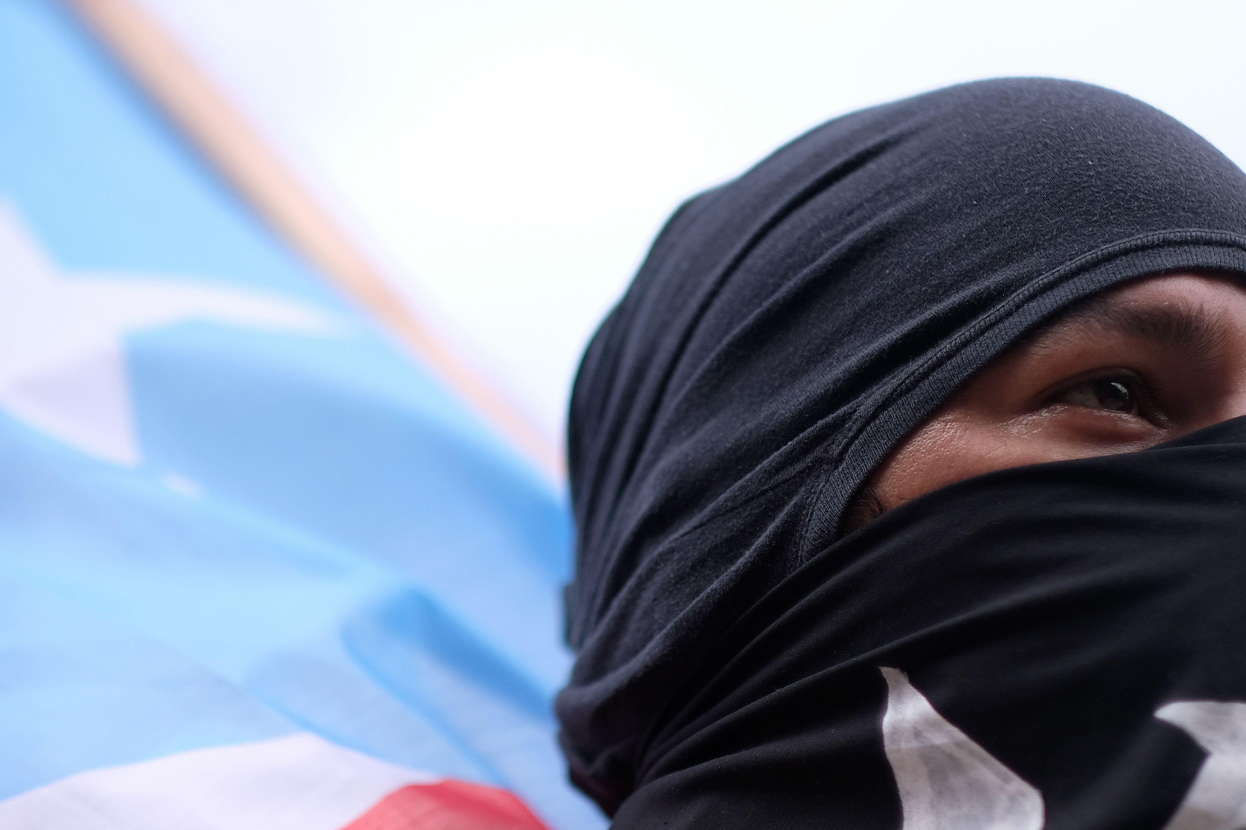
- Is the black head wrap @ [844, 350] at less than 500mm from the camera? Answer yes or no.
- Yes.
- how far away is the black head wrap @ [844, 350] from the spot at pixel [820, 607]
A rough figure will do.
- Roughly 76mm.
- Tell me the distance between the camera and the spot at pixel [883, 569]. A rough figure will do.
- Roughly 354mm.
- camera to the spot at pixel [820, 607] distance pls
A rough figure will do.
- Roughly 359mm.
